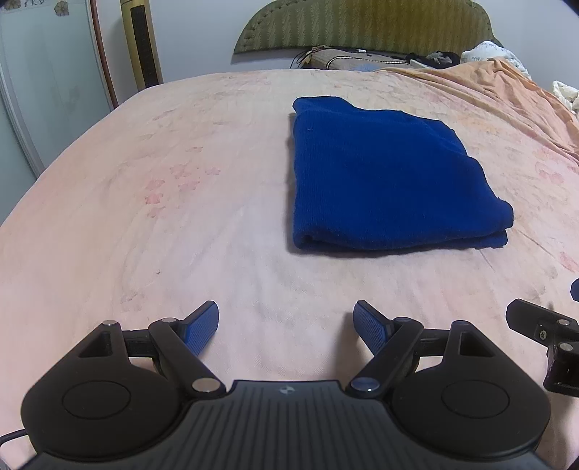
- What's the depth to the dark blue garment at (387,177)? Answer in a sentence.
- The dark blue garment at (387,177) sits 23.3 cm from the camera.
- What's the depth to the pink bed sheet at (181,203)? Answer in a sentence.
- The pink bed sheet at (181,203) sits 26.0 cm from the camera.
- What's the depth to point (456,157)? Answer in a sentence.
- Point (456,157) sits 25.3 cm from the camera.
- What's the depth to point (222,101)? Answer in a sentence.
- Point (222,101) sits 46.0 cm from the camera.
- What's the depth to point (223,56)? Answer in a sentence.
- Point (223,56) sits 119.3 cm from the camera.
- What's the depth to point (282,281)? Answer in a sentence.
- Point (282,281) sits 19.3 cm from the camera.
